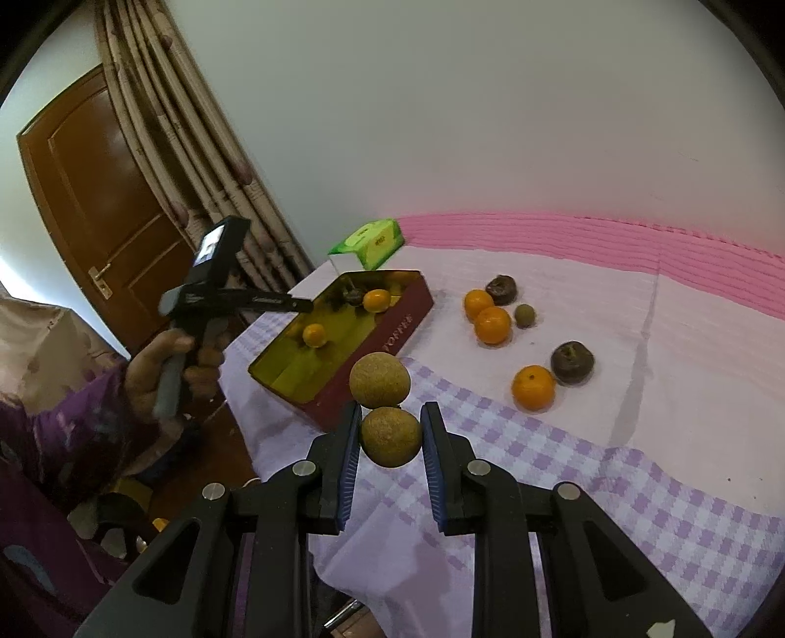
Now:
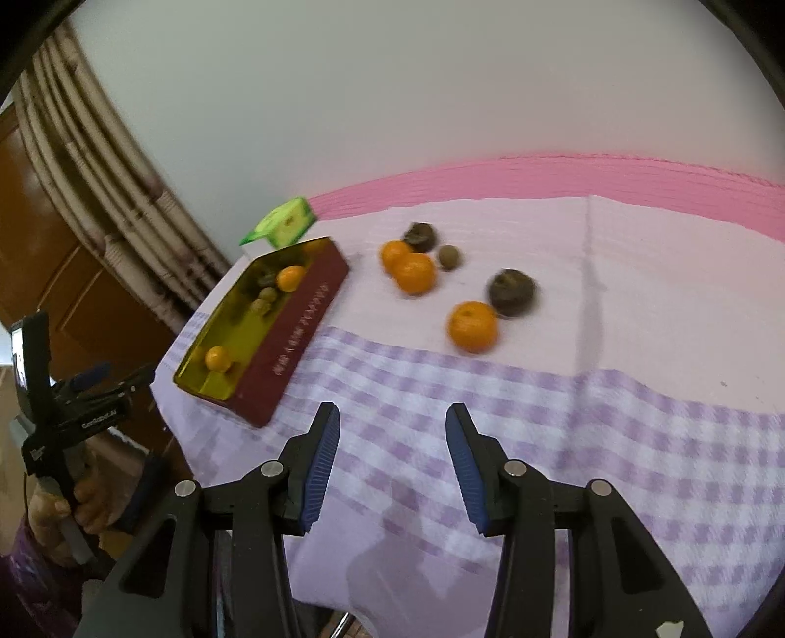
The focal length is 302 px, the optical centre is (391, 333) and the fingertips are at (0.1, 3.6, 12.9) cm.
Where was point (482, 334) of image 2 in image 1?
[539, 396]
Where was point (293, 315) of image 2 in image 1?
[377, 340]
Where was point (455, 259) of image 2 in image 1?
[530, 319]
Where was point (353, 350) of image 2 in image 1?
[426, 384]
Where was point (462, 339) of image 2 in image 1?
[522, 397]
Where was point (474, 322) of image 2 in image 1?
[535, 384]
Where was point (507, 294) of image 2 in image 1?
[568, 365]
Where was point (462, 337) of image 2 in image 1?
[523, 396]
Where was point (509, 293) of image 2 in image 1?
[570, 365]
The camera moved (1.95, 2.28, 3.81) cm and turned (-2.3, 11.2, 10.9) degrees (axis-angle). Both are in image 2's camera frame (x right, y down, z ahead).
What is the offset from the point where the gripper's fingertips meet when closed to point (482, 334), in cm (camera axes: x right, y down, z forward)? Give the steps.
In image 1: (539, 396)
Lens distortion: too large to triangulate
Depth by eye ≈ 21.1 cm
Right of the camera = (x − centre x) × depth / focal length = (482 − 391) × 21.1 / 302 = 6.4 cm
Down from the camera = (y − centre y) × depth / focal length = (334 − 333) × 21.1 / 302 = 0.1 cm
From the fingertips = (right, down, depth) − fingertips = (6.4, 0.1, 21.1) − (0.1, 3.6, 12.9) = (6.3, -3.5, 8.2) cm
Between the fingers? no
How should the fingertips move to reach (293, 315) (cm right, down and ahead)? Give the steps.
In image 1: (377, 340)
Lens distortion: too large to triangulate
Depth by eye ≈ 29.8 cm
Right of the camera ≈ -10.1 cm
Down from the camera ≈ -1.8 cm
From the fingertips = (right, down, depth) − fingertips = (-10.1, -1.8, 29.8) − (0.1, 3.6, 12.9) = (-10.2, -5.4, 16.9) cm
Between the fingers? no
